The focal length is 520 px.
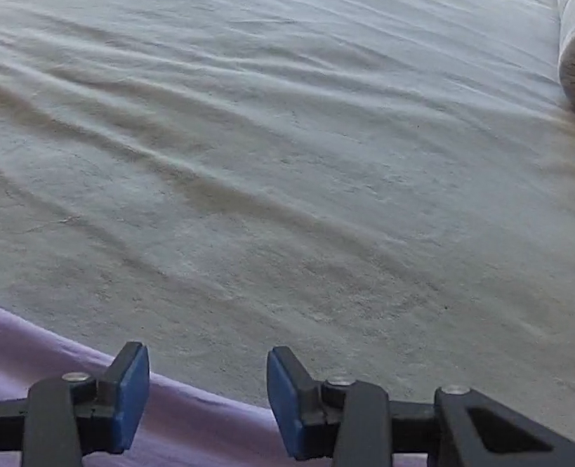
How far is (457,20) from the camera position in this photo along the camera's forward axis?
1.809ft

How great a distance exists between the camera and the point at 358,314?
0.227 metres

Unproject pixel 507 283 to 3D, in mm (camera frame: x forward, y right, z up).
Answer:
(256, 116, -26)

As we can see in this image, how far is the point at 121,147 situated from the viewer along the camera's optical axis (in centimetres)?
27.8

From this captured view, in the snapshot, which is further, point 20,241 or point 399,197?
point 399,197

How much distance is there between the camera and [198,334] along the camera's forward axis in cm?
20.4

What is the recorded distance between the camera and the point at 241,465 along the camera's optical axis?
16.9 cm

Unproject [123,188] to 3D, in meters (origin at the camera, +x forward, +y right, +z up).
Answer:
(0.255, -0.082, 0.023)

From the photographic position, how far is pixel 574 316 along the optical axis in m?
0.247

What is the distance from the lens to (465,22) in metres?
0.556

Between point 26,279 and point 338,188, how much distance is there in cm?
16.7

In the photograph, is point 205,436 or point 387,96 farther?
point 387,96

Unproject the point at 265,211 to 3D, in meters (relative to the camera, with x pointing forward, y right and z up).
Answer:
(0.261, -0.011, 0.011)

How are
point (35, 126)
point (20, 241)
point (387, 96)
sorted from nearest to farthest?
point (20, 241) → point (35, 126) → point (387, 96)

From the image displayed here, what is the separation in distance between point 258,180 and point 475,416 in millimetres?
207

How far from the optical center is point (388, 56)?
430mm

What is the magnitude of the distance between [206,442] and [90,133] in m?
0.191

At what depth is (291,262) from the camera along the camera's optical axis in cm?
24.1

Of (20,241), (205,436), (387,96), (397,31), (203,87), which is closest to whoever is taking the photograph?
(205,436)

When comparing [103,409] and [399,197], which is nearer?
[103,409]

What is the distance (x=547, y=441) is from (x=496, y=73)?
0.459 meters

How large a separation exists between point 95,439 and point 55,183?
0.192 metres

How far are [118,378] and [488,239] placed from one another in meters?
0.232
